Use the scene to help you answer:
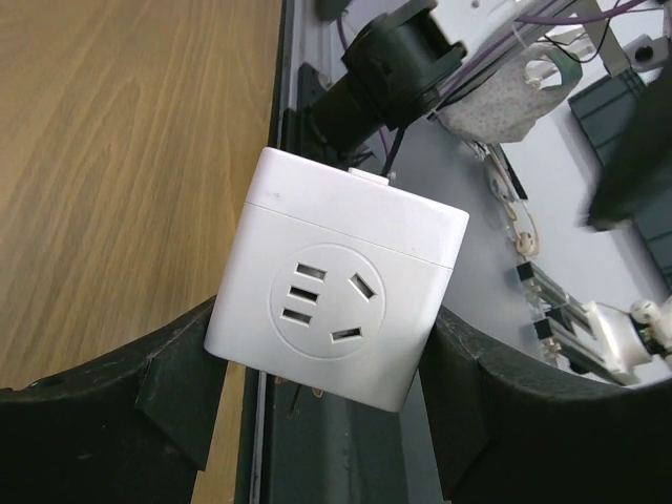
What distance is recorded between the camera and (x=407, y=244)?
0.353 feet

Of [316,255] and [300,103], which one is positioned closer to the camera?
[316,255]

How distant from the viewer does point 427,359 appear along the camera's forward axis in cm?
12.2

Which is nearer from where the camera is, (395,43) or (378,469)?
(378,469)

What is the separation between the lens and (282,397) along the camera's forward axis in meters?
0.264

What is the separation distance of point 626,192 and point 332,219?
7.3 cm

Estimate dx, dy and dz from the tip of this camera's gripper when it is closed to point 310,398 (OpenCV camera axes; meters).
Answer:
(-0.014, 0.079, 0.129)

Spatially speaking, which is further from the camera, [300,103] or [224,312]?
[300,103]

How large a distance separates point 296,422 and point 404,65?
0.920 feet

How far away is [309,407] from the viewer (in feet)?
0.901

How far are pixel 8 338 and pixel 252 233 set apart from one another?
143 mm

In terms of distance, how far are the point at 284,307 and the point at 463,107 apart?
723 mm

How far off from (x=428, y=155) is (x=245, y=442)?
1.751ft

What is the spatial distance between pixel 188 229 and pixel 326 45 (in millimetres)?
392

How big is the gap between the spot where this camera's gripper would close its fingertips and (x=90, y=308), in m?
0.131

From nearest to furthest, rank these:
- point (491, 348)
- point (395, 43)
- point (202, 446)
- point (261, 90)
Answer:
point (491, 348) < point (202, 446) < point (395, 43) < point (261, 90)

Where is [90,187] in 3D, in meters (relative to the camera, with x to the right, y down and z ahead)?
(-0.141, -0.040, 0.231)

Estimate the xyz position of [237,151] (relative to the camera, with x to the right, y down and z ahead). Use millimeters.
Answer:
(-82, -86, 334)

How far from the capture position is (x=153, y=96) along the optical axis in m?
0.293

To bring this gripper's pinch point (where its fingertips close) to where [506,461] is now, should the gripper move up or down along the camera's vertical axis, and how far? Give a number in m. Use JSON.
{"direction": "down", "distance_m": 0.018}

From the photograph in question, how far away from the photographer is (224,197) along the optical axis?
0.988 feet

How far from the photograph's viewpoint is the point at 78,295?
20.2 cm

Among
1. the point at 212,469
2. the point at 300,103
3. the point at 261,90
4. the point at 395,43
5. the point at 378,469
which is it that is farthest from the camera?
the point at 300,103

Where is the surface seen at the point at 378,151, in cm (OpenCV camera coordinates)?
(5.0, -13.4, 52.1)

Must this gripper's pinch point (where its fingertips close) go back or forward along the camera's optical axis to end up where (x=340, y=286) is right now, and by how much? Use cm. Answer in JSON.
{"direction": "back", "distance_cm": 4.1}

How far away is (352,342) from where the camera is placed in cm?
11.0

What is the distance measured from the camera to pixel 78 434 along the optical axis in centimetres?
6.0
